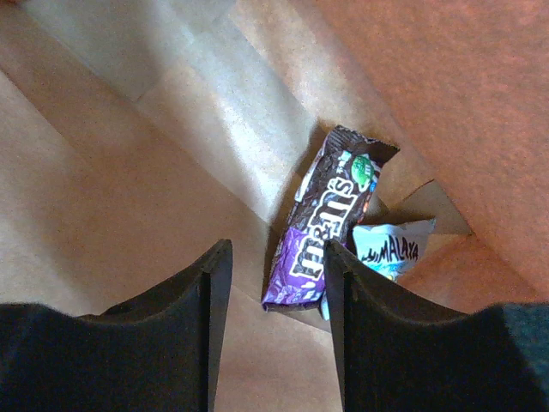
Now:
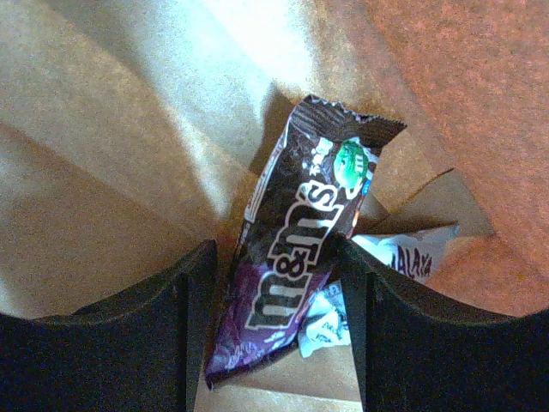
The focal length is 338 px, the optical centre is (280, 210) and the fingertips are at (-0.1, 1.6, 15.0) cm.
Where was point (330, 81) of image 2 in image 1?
[348, 118]
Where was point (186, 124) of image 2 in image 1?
[260, 140]
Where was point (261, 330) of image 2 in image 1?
[300, 278]
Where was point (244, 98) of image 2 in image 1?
[295, 126]
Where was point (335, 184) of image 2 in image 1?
[352, 180]
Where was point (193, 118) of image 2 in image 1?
[264, 137]
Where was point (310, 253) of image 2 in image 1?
[334, 227]
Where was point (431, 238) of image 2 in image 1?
[415, 229]
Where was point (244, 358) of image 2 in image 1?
[287, 297]
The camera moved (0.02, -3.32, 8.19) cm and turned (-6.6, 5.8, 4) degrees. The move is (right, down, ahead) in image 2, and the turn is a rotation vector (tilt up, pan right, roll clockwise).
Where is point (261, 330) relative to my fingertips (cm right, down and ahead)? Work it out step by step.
Match in image 1: (300, 278)
Lens distortion: small
Corrected for the turn = (300, 278) rotated by (6.6, -5.8, -4) degrees = (269, 238)
Disparity in y = 238 - 330 = -92 px
Pixels from centre = 238 - 210 = 28 px
Depth = (focal length * move down - pixels from centre * move ahead) / disparity = (338 * (-3.32) - 28 * 8.19) / (-92) = (-1122.16 - 229.32) / (-92) = -1351.48 / (-92) = 14.7 cm
Right of the camera = (x - centre x) * depth / focal length = (261 - 280) * 14.7 / 338 = -0.8 cm
Down from the camera = (y - centre y) * depth / focal length = (330 - 210) * 14.7 / 338 = 5.2 cm
Offset = (right, down, depth) - fingertips = (-0.8, 5.2, 14.7) - (-0.1, 1.6, 15.0) = (-0.7, 3.6, -0.3) cm
Between the fingers? no
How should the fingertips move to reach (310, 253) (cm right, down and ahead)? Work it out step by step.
Match in image 1: (334, 227)
Lens distortion: small
Corrected for the turn = (334, 227) rotated by (6.6, -5.8, -4) degrees = (299, 185)
Disparity in y = 185 - 253 = -68 px
Pixels from centre = 185 - 210 = -25 px
Depth = (focal length * move down - pixels from centre * move ahead) / disparity = (338 * (-3.32) - (-25) * 8.19) / (-68) = (-1122.16 - (-204.75)) / (-68) = -917.41 / (-68) = 13.5 cm
Right of the camera = (x - centre x) * depth / focal length = (310 - 280) * 13.5 / 338 = 1.2 cm
Down from the camera = (y - centre y) * depth / focal length = (253 - 210) * 13.5 / 338 = 1.7 cm
Offset = (right, down, depth) - fingertips = (1.2, 1.7, 13.5) - (-0.1, 1.6, 15.0) = (1.3, 0.1, -1.5) cm
Between the fingers? maybe
